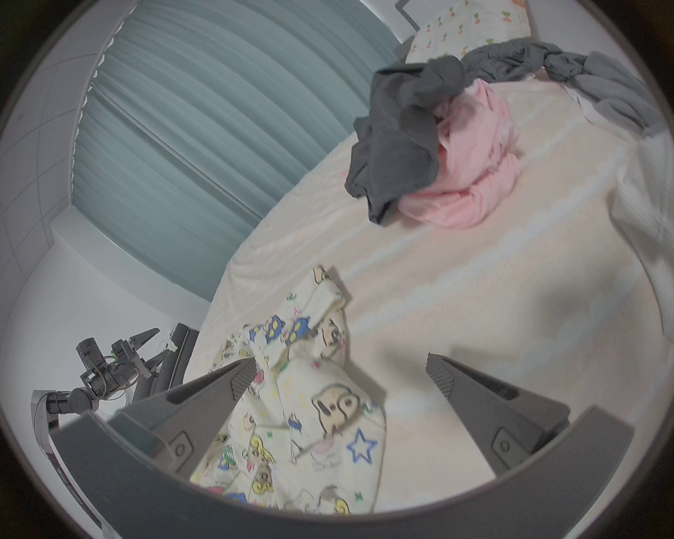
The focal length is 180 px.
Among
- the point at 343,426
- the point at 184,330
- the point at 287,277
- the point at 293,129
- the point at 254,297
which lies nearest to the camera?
the point at 343,426

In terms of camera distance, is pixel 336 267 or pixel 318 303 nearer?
pixel 318 303

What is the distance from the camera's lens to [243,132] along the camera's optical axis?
98.1 cm

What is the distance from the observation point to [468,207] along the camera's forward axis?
13.4cm

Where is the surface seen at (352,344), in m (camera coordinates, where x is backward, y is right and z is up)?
(-0.162, 0.015, -0.069)

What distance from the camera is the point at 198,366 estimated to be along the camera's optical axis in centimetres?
53.1

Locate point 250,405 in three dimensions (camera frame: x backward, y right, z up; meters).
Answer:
(-0.208, -0.124, -0.193)

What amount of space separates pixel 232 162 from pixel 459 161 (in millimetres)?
1500

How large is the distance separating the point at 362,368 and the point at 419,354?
0.050 m

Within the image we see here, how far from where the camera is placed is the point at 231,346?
0.343 metres

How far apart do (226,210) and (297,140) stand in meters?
0.829

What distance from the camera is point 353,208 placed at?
1.015ft

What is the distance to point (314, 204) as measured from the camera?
0.493 metres

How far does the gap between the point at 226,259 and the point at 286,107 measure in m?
1.515

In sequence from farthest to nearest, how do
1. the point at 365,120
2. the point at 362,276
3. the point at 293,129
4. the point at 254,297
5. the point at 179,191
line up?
the point at 179,191, the point at 293,129, the point at 254,297, the point at 365,120, the point at 362,276

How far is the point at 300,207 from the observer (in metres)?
0.582

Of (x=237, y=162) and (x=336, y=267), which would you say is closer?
(x=336, y=267)

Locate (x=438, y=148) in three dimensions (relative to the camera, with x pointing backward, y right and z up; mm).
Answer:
(-133, 93, 110)

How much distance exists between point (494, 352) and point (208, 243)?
206.8 centimetres

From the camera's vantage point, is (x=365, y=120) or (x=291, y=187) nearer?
(x=365, y=120)

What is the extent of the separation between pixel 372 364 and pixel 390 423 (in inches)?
1.89

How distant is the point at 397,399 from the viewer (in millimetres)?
108

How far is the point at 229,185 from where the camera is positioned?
48.35 inches
